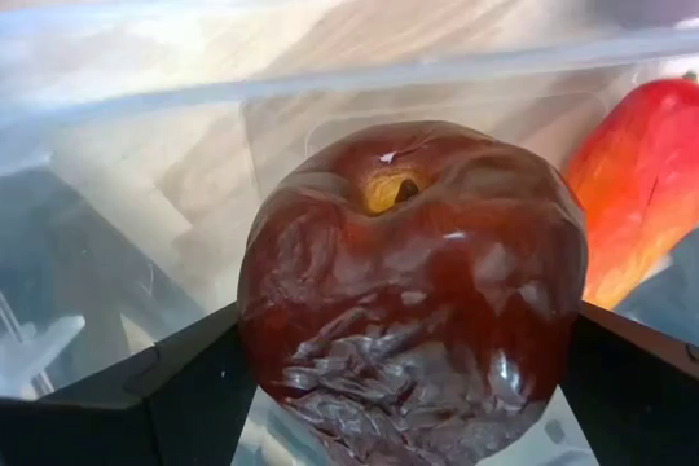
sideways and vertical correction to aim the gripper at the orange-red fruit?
Right: 10.7 centimetres; up: 1.7 centimetres.
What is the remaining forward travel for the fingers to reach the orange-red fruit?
About 7.8 centimetres.
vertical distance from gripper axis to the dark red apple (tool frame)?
Up: 2.3 centimetres.
